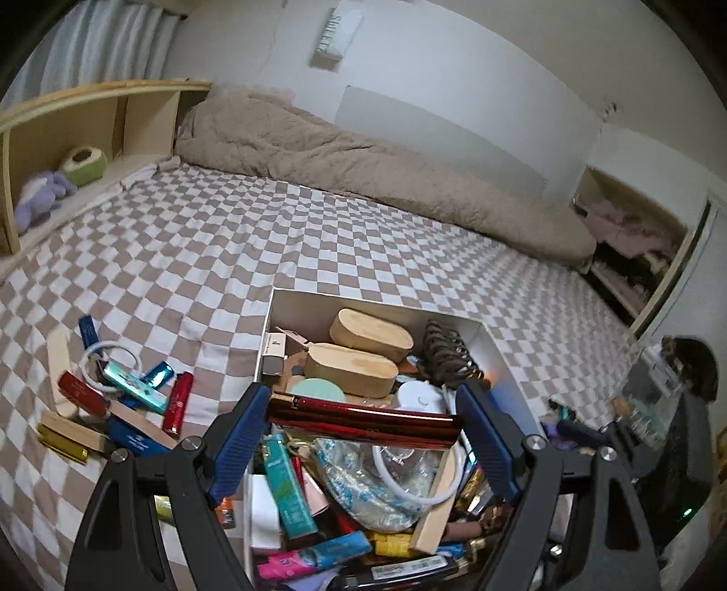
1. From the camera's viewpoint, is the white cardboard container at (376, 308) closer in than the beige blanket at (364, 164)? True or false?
true
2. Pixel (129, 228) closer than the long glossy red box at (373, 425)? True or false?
false
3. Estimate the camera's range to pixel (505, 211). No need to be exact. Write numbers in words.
ninety-six centimetres
